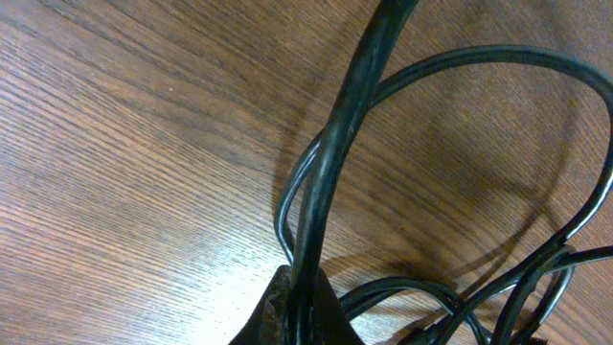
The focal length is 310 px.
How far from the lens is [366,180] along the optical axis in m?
0.142

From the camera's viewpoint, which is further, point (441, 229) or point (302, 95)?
point (441, 229)

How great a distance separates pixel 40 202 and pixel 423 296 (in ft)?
0.629

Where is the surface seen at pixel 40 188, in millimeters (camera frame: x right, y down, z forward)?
(-96, 5, 111)

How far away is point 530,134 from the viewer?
0.504 ft

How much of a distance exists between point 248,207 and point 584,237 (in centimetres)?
21.4

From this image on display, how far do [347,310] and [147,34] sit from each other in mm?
155

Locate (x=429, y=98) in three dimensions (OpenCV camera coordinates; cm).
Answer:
(5.2, -3.2, 13.3)

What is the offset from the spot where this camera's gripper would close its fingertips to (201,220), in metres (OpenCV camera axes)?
(-0.044, -0.014, 0.036)

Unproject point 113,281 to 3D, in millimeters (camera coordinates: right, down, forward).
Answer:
(-84, 47, 133)

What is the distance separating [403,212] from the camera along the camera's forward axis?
0.507ft

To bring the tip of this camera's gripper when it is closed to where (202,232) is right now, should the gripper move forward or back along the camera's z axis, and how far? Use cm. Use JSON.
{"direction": "forward", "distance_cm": 3.8}

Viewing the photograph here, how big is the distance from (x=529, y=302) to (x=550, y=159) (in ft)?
0.361

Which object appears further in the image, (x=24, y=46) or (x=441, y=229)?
(x=441, y=229)

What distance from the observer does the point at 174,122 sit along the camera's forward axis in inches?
4.45

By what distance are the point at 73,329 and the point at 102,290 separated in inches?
0.99

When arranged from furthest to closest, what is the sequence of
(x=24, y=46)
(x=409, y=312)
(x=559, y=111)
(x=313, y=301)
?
(x=409, y=312)
(x=559, y=111)
(x=24, y=46)
(x=313, y=301)

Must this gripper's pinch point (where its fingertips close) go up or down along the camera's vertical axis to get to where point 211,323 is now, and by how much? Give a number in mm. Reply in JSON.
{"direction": "down", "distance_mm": 41}

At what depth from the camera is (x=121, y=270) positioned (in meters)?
0.132

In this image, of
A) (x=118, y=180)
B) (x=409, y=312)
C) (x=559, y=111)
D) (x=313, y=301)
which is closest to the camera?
(x=313, y=301)

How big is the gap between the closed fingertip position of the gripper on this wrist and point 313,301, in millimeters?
25

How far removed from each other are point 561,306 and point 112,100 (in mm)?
302

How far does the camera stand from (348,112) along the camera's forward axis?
0.069 meters

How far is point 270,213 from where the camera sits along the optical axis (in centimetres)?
13.7

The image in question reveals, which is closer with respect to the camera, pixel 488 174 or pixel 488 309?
pixel 488 174

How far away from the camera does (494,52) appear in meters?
0.129

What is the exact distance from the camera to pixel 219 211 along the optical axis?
0.131m
